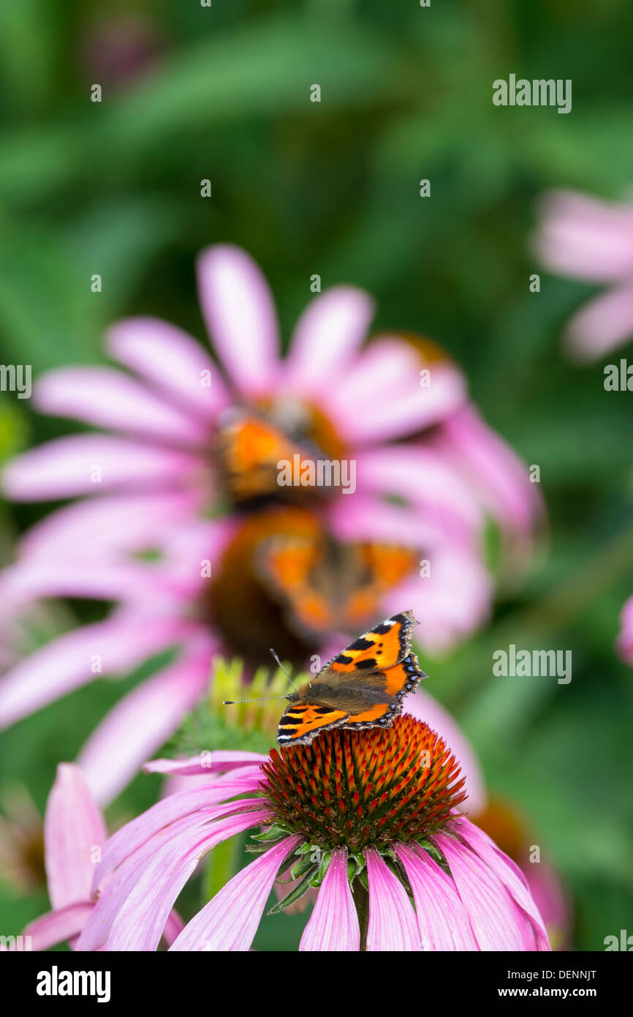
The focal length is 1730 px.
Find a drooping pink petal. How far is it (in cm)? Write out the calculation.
Position in the image: (148, 853)
Opposite edges: (77, 943), (258, 798)
Apparent size = √((258 - 77)² + (943 - 798)²) = 232 px
Actual size ≈ 4.0 cm
Depth = focal length × actual size / apparent size = 1730 × 4.0 / 232 = 29.8 cm
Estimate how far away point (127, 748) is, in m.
0.47
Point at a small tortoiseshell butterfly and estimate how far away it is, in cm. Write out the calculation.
Position in the image: (330, 579)
Opposite edges: (263, 579), (411, 571)
Apparent size = √((411 - 263)² + (579 - 571)²) = 148 px
Actual size ≈ 4.3 cm
Depth = focal length × actual size / apparent size = 1730 × 4.3 / 148 = 50.3 cm
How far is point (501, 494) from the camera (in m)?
0.67
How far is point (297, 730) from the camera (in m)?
0.31
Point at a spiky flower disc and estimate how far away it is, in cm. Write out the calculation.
Position in the image: (365, 786)
Opposite edges: (265, 794), (463, 778)
Apparent size = √((463 - 265)² + (794 - 778)²) = 199 px
Actual size ≈ 3.7 cm
Depth = focal length × actual size / apparent size = 1730 × 3.7 / 199 = 32.2 cm
